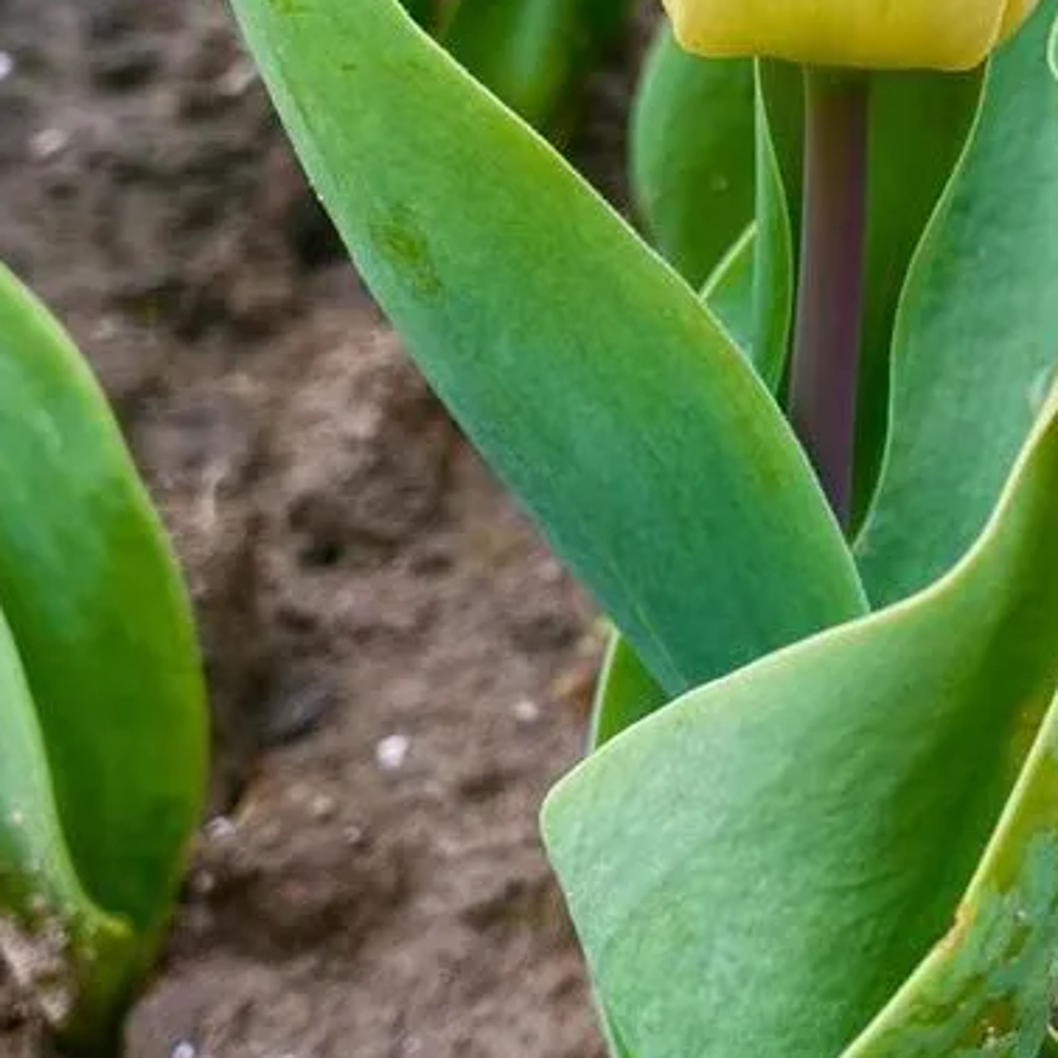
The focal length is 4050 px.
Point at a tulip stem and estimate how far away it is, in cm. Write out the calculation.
Location: (832, 282)
Edges: (837, 79), (837, 514)
Span in pixels = 514 − 79 = 435 px
True span ≈ 3.7 cm
Depth = focal length × true span / span in pixels = 4050 × 3.7 / 435 = 34.4 cm
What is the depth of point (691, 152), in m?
0.43
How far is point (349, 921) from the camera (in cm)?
44.6
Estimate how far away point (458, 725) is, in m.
0.48
